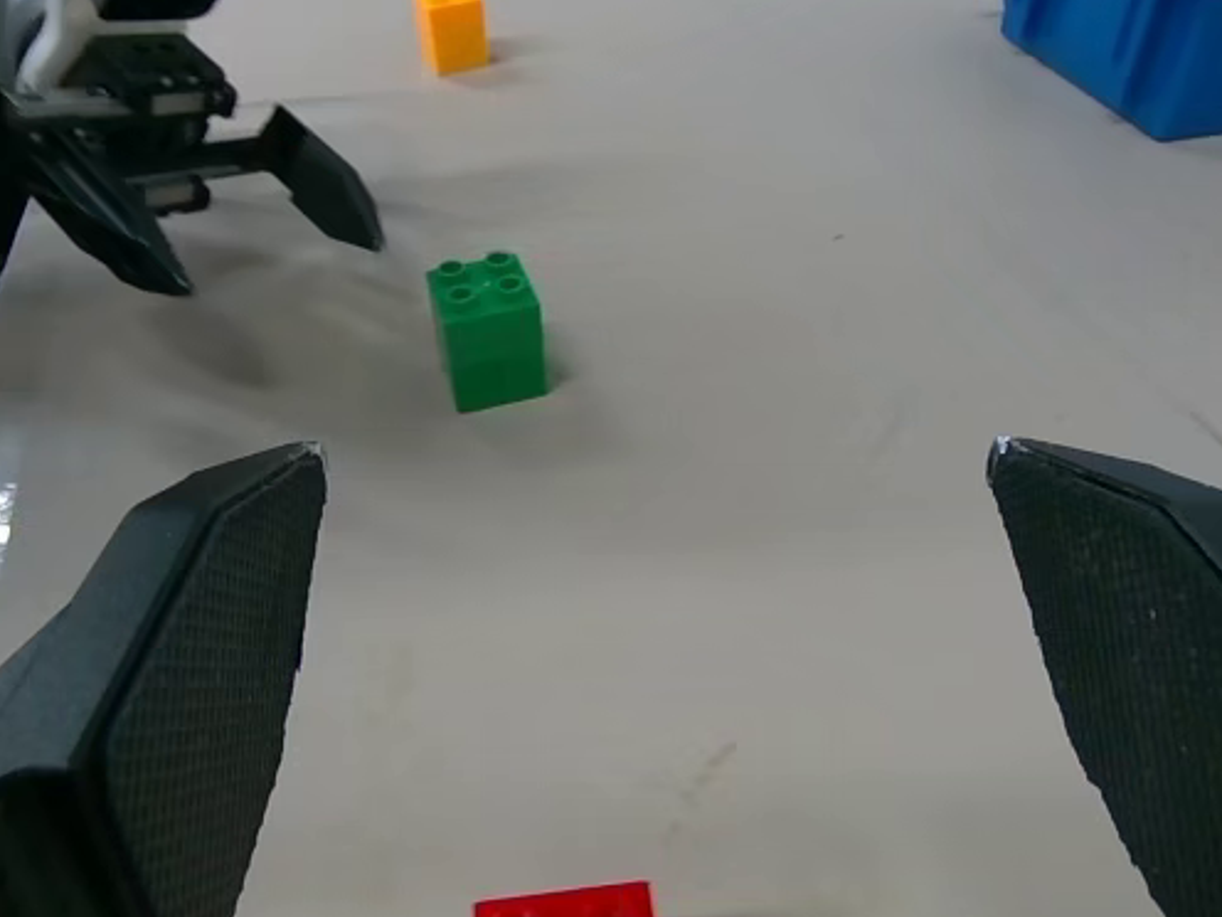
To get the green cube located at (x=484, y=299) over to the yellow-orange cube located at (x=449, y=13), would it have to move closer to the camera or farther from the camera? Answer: Farther.
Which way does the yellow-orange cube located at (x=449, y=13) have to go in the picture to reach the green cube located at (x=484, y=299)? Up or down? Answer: Down.
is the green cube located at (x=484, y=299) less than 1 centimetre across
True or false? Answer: False.
